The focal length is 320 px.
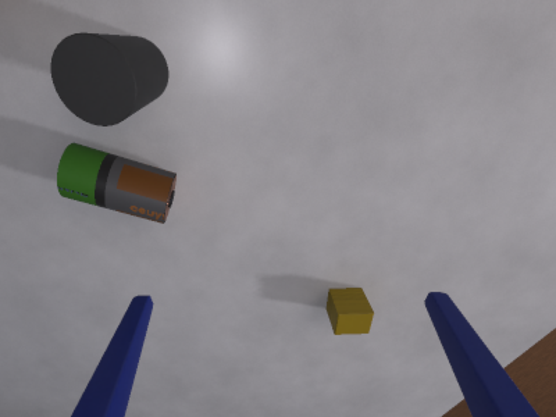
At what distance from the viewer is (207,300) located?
0.853 ft

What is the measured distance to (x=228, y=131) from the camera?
0.205 meters

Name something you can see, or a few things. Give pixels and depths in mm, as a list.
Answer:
- block (349, 310): 244 mm
- battery (116, 182): 178 mm
- cylinder (107, 75): 125 mm

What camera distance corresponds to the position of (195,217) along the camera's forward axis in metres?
0.227

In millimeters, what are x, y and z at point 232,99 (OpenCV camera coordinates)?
(-30, -61, 198)

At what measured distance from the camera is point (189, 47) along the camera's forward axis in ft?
0.608

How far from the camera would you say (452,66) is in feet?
0.679

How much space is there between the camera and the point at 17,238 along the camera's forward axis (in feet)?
0.711

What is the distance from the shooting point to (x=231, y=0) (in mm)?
180

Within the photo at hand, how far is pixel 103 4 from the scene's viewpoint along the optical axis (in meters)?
0.172
